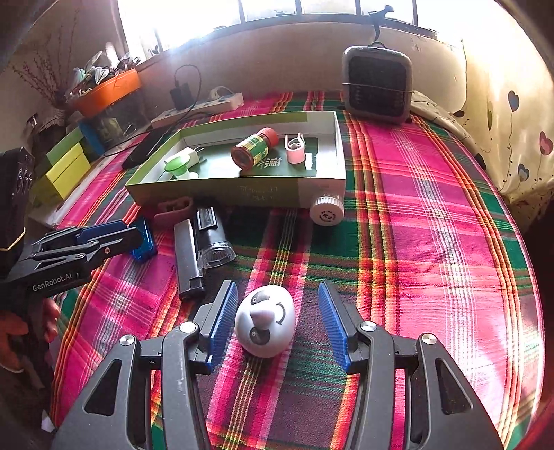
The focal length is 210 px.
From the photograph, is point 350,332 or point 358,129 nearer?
point 350,332

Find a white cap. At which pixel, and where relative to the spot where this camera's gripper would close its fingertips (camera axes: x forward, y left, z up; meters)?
[326, 210], offset (0.028, -0.037, 0.053)

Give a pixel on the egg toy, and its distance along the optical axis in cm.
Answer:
(265, 325), 10.6 cm

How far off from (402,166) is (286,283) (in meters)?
0.193

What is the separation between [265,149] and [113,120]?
57.3cm

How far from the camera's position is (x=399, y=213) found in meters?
0.168

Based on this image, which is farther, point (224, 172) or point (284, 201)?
point (224, 172)

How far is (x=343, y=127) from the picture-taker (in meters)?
0.288

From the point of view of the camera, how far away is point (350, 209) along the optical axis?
180 millimetres

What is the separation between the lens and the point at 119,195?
27.0cm

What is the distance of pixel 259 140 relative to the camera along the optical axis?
0.761 ft

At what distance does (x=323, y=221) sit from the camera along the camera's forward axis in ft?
0.546

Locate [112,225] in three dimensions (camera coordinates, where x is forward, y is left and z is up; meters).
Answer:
(0.174, 0.171, 0.007)

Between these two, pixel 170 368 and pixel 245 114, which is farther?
pixel 245 114

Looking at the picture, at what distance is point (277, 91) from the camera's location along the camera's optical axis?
465 millimetres

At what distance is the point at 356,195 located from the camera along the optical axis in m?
0.190

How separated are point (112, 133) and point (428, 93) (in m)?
0.891

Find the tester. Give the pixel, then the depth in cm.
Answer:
[145, 246], 17.3 cm

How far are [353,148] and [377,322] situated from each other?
21.1cm

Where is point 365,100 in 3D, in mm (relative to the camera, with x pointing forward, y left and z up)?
(278, -147, 215)
